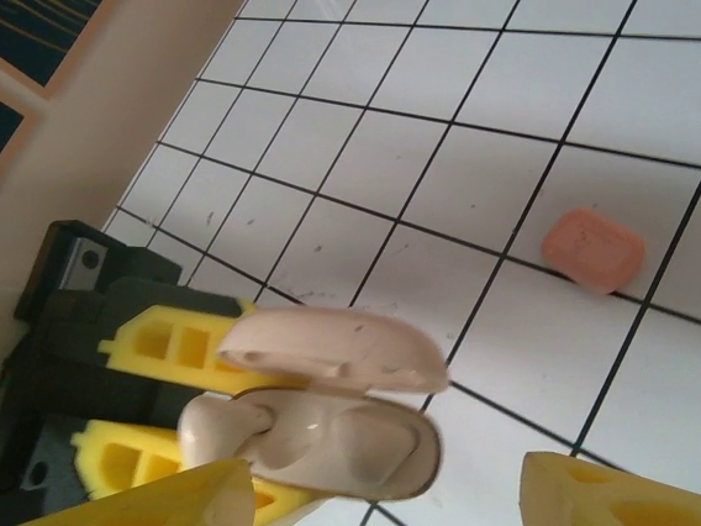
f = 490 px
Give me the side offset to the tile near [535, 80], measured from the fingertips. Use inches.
right: 5.1in
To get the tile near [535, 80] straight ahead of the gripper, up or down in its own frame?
up
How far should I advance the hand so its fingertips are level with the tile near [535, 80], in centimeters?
about 37.1cm
